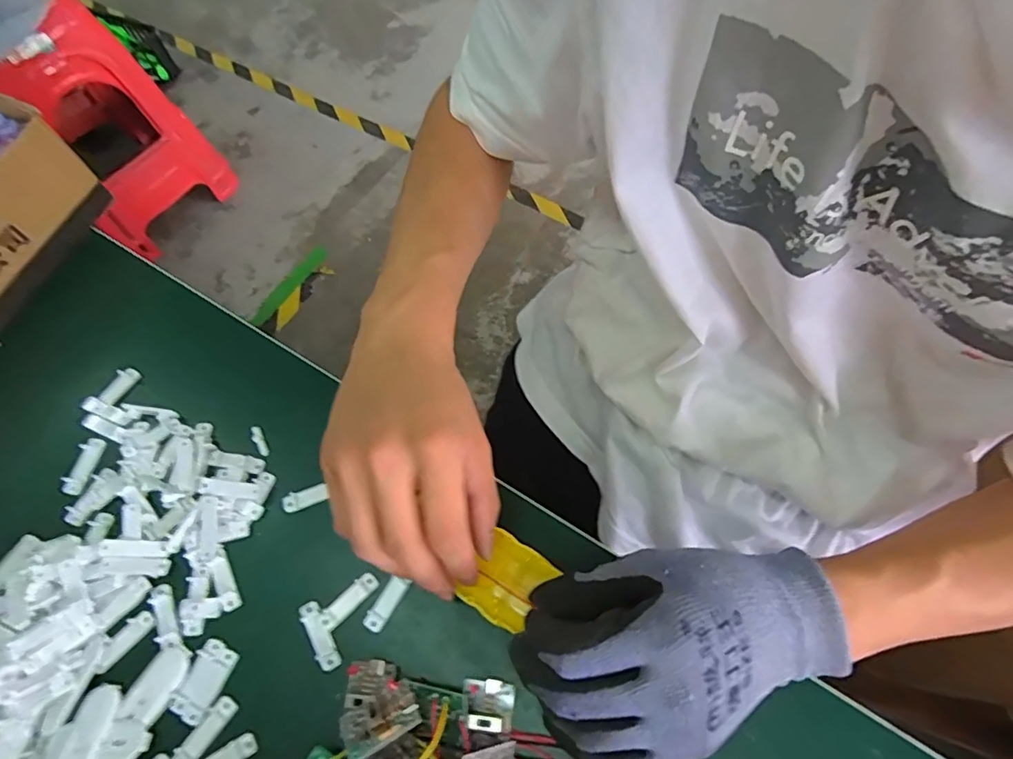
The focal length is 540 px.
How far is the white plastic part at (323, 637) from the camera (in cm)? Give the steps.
Edges: (306, 602), (333, 670)
Physical span ~ 4.0 cm
Span in pixels = sqrt((333 - 306)**2 + (670 - 602)**2) = 73 px
Depth = focal length * physical span / span in pixels = 540 * 4.0 / 73 = 29.6 cm
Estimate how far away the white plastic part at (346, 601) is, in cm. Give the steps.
Edges: (323, 624), (375, 577)
Physical span ~ 4.0 cm
Span in pixels = sqrt((375 - 323)**2 + (624 - 577)**2) = 70 px
Depth = focal length * physical span / span in pixels = 540 * 4.0 / 70 = 30.9 cm
